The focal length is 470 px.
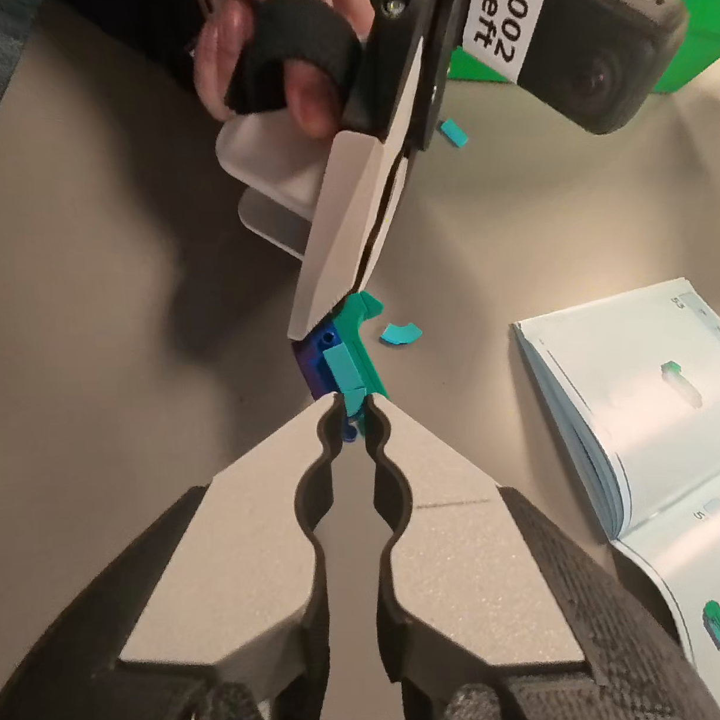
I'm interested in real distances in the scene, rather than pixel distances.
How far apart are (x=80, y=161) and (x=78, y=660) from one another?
0.652ft

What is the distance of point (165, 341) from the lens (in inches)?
7.35

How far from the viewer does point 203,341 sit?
0.192 metres

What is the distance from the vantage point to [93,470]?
0.518 ft

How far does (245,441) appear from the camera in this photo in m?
0.183

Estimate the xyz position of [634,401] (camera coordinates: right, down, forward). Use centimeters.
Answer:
(14.9, 2.6, 26.0)

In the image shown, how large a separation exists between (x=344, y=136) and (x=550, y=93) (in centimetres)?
11.4

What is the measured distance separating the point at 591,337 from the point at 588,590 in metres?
0.235

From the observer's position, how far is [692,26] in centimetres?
35.3

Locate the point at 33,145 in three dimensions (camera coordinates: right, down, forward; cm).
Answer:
(-12.5, -7.8, 19.8)

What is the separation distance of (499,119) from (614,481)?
0.232m

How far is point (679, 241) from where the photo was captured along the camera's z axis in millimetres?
365

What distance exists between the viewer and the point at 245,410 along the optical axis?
0.617ft

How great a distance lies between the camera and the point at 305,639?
2.54 inches

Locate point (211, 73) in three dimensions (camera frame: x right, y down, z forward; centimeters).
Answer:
(-5.6, -10.3, 19.9)

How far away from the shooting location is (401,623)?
0.210 feet
